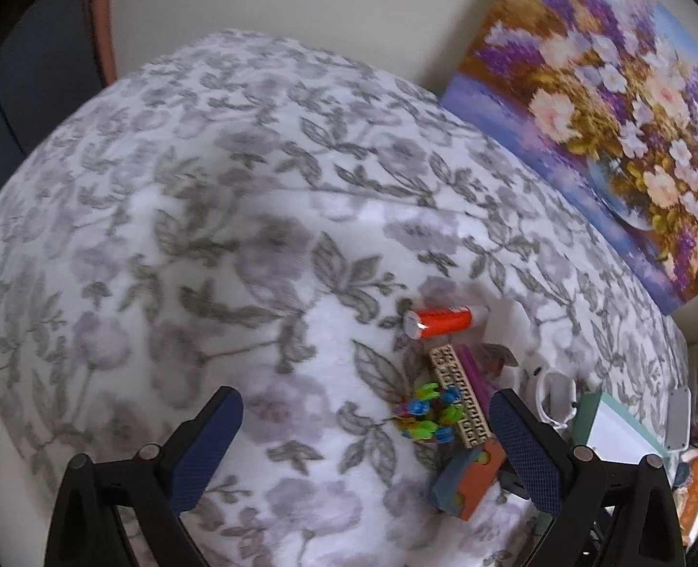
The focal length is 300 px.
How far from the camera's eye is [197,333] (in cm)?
19.1

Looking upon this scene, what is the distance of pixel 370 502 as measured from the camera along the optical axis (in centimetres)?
16.4

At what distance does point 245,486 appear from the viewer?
15.5 cm

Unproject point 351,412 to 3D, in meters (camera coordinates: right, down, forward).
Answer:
(0.001, 0.088, 0.190)

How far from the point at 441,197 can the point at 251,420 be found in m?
0.266

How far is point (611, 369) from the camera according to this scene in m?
0.246

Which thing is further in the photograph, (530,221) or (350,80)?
(350,80)

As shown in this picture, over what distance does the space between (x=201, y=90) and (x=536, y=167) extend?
19.24 inches

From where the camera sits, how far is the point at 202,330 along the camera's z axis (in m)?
0.193

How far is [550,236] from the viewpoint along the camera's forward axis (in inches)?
11.96

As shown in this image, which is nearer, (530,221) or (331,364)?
(331,364)

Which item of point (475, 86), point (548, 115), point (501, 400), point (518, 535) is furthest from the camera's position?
point (475, 86)

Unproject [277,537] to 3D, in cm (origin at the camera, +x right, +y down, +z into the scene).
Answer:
(-5.1, 17.0, 14.2)

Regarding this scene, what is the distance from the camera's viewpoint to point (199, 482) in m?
0.067

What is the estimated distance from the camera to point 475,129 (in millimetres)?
365

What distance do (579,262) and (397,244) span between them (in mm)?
262

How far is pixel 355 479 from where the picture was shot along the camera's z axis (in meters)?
0.170

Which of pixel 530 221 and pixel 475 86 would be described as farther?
pixel 475 86

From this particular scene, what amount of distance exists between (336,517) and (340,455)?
48 millimetres

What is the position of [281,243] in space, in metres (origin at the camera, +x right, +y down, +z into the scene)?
(-0.054, -0.032, 0.231)

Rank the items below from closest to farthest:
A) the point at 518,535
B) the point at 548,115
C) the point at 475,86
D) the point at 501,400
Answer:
the point at 501,400, the point at 518,535, the point at 548,115, the point at 475,86

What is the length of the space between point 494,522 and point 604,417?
0.605ft

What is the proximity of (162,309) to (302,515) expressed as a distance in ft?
0.584
